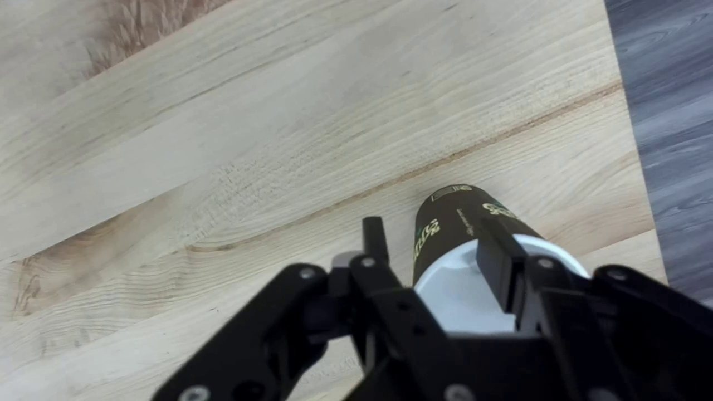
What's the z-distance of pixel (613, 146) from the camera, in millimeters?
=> 269 millimeters
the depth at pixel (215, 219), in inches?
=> 11.7 inches
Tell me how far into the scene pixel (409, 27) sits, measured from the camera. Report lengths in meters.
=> 0.245 meters
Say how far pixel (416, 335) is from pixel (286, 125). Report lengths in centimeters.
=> 20.8 centimeters
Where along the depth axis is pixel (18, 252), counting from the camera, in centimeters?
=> 31.1 centimeters
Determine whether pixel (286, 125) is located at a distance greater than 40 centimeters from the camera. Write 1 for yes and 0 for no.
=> 0
